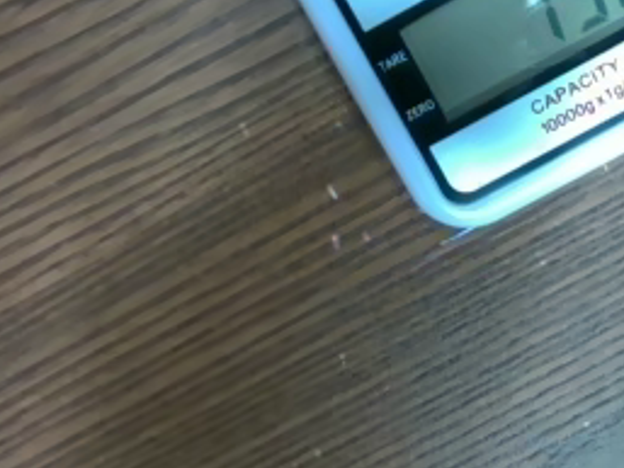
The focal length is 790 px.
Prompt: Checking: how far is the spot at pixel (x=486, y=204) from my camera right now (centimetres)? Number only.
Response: 15.6

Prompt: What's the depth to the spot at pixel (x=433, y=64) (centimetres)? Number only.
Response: 14.8

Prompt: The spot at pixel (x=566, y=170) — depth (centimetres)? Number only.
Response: 15.2

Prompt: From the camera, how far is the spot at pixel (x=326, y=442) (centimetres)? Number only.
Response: 18.8

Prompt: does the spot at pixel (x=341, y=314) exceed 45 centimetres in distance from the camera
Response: no

